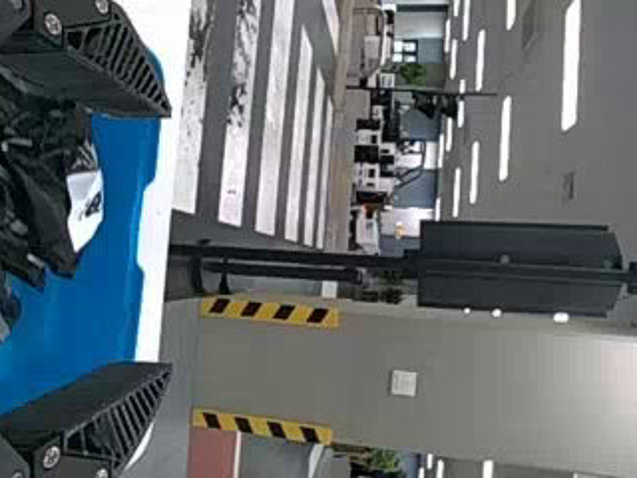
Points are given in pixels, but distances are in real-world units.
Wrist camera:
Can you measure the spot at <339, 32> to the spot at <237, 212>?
16.0 ft

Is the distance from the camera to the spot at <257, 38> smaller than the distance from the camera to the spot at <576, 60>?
Yes

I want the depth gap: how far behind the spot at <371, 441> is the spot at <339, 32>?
14.5 ft

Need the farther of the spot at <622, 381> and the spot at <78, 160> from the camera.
The spot at <622, 381>

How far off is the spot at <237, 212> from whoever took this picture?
9.8 ft

